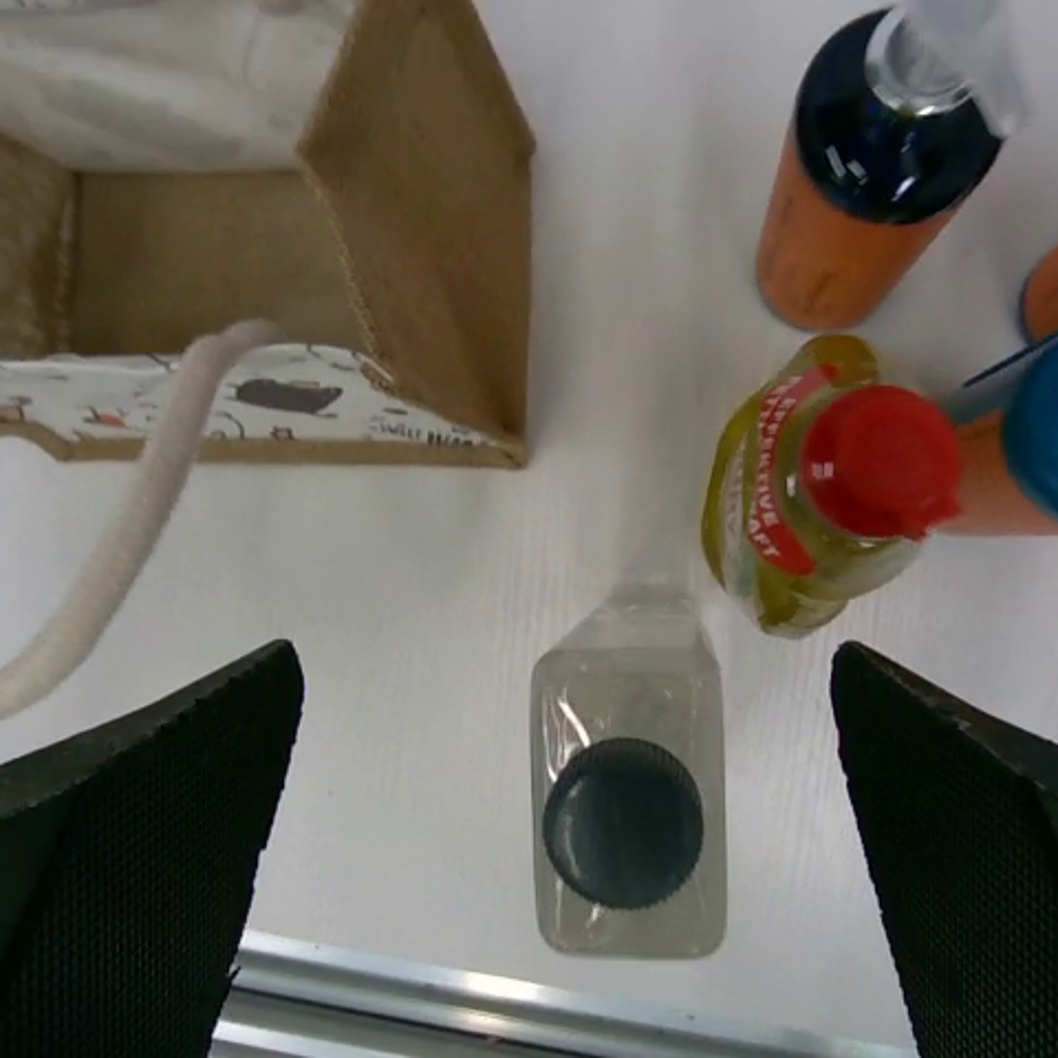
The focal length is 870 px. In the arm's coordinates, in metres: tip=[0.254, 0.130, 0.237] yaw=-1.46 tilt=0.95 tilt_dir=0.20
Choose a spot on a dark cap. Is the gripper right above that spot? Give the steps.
Dark cap: pixel (627, 803)
Spot straight below the gripper: (596, 638)
Gap right in the picture ≈ 0.008 m
Gap up in the picture ≈ -0.035 m
Picture right, in the arm's axes = (cos(yaw), sin(yaw)) = (cos(-1.46), sin(-1.46)) = (0.111, -0.994)
Picture up, in the arm's axes = (-sin(yaw), cos(yaw)) = (0.994, 0.111)
Move = gap right × picture right + gap up × picture up = 0.008 × (0.111, -0.994) + (-0.035) × (0.994, 0.111) = (-0.034, -0.012) m
New position = tip + move = (0.254, 0.130) + (-0.034, -0.012) = (0.220, 0.118) m
Distance to move = √((-0.034)² + (-0.012)²) = 0.036 m
Lined up (within 0.02 m)? 0.036 ≥ 0.02, so no
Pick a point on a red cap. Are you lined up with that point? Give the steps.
Red cap: pixel (827, 486)
Spot straight below the gripper: (596, 638)
Gap right in the picture ≈ 0.048 m
Gap up in the picture ≈ 0.031 m
Picture right, in the arm's axes = (cos(yaw), sin(yaw)) = (cos(-1.46), sin(-1.46)) = (0.111, -0.994)
Picture up, in the arm's axes = (-sin(yaw), cos(yaw)) = (0.994, 0.111)
Move = gap right × picture right + gap up × picture up = 0.048 × (0.111, -0.994) + 0.031 × (0.994, 0.111) = (0.036, -0.044) m
New position = tip + move = (0.254, 0.130) + (0.036, -0.044) = (0.290, 0.086) m
Distance to move = √(0.036² + (-0.044)²) = 0.057 m
Lined up (within 0.02 m)? 0.057 ≥ 0.02, so no
